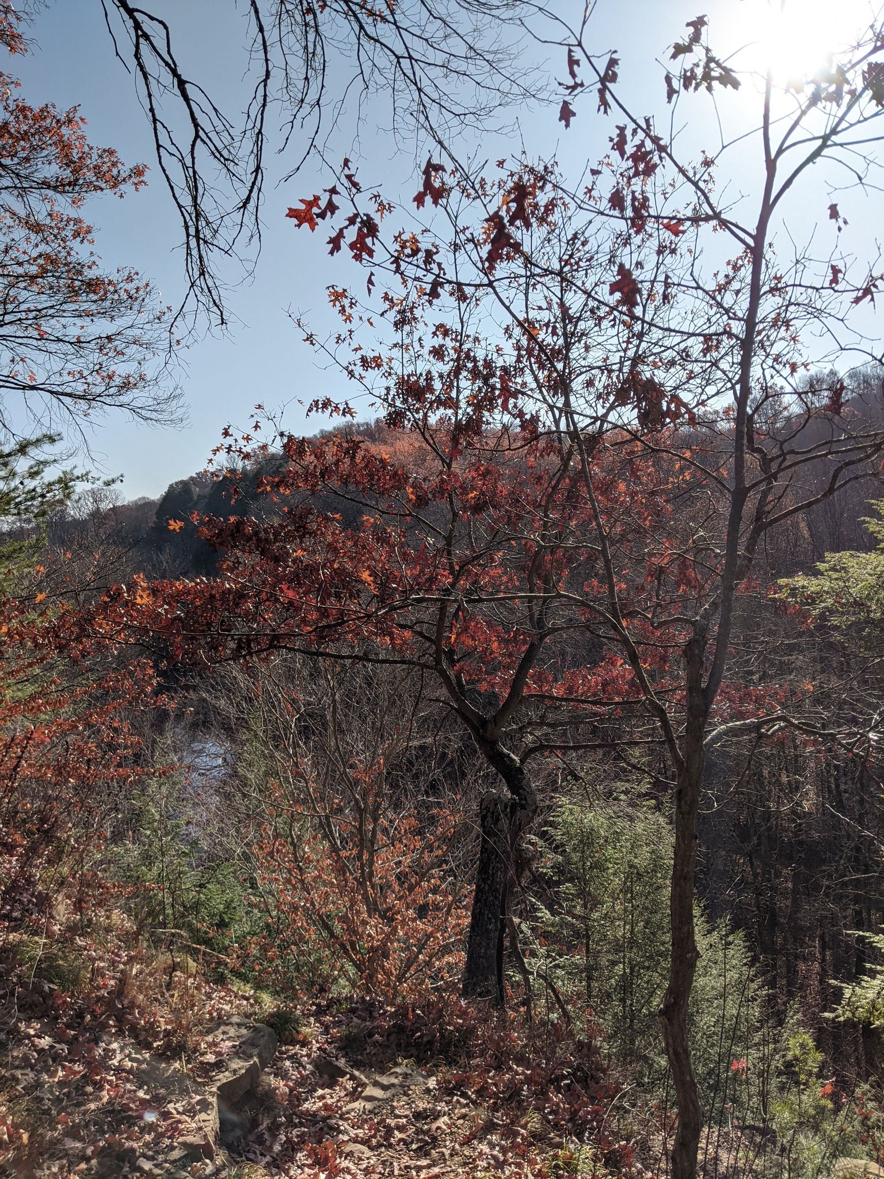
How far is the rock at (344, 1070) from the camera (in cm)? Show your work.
Edge pixels: (313, 1061), (369, 1081)
True span ~ 41.2 cm
Span in the image = sqrt((369 - 313)**2 + (1081 - 1061)**2) = 59 px
Focal length ~ 760 px
Distance from the camera = focal length * true span / span in the image = 760 * 41.2 / 59 = 530.7 cm
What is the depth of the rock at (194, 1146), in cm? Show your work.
Edge pixels: (178, 1145), (214, 1145)
True span ~ 17.3 cm
Span in the image = 214 - 178 = 36 px
Distance from the camera = focal length * true span / span in the image = 760 * 17.3 / 36 = 365.2 cm
